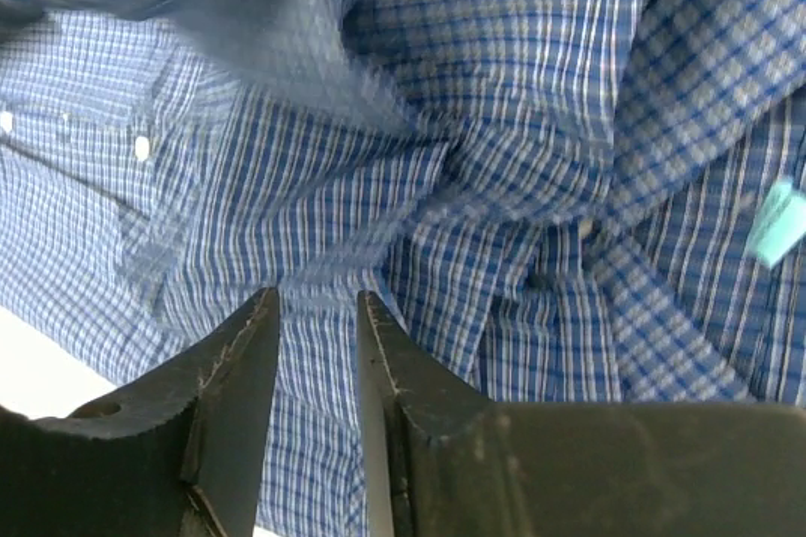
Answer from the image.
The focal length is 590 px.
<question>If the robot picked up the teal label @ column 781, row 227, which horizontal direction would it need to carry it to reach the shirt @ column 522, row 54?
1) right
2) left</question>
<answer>2</answer>
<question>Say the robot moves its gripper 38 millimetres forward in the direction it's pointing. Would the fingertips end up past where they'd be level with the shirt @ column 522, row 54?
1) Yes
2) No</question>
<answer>2</answer>
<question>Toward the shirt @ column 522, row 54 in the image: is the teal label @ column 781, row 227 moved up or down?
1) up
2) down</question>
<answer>1</answer>
